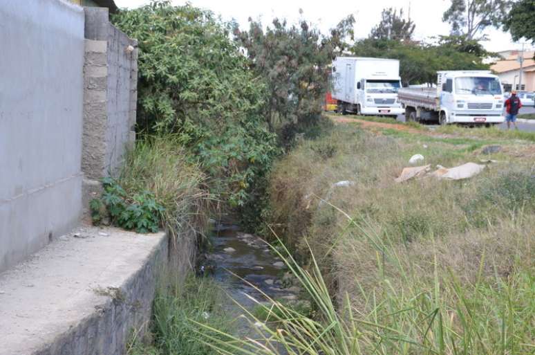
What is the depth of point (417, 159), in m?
12.695
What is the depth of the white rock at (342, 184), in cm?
1130.5
